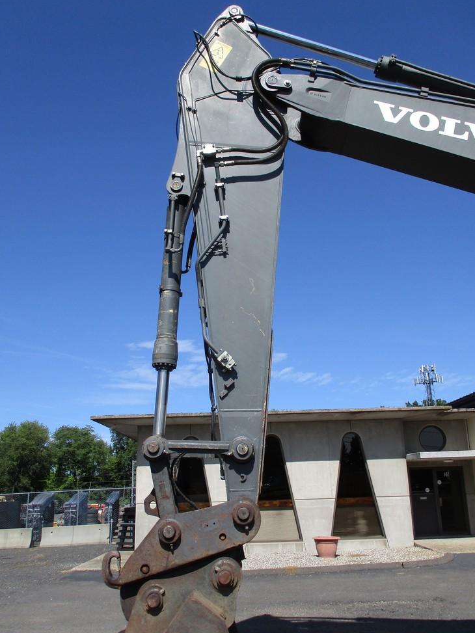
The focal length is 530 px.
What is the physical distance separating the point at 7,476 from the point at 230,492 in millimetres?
64750

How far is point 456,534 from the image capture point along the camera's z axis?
17.6m

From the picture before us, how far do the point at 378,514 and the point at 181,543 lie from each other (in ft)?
44.3

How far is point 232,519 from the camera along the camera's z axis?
3.30 metres

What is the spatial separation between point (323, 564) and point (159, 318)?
10612 millimetres

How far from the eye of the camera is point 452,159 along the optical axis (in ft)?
13.9

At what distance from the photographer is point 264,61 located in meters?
4.44

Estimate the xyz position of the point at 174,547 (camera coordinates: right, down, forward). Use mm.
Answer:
(-383, 1410, 3241)

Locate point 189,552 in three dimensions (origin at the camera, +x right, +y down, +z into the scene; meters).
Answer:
(-0.29, 1.44, 3.24)

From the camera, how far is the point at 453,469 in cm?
1811

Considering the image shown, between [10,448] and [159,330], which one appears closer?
[159,330]

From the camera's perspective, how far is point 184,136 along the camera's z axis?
14.5 ft

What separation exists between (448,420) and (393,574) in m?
8.26

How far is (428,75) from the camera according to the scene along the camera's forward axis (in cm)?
455

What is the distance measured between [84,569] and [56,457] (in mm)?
61398

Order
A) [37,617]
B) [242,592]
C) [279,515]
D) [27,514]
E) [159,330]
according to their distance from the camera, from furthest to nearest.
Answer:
1. [27,514]
2. [279,515]
3. [242,592]
4. [37,617]
5. [159,330]

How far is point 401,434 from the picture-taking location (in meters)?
15.8

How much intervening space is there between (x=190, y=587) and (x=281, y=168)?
3.12 meters

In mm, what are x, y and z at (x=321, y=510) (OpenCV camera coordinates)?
(2421, 5571, 15215)

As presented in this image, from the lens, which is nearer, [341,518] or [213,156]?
[213,156]

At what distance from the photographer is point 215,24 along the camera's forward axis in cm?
472

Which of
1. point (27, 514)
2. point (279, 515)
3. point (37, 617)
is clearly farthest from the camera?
point (27, 514)

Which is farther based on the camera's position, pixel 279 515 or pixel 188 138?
pixel 279 515
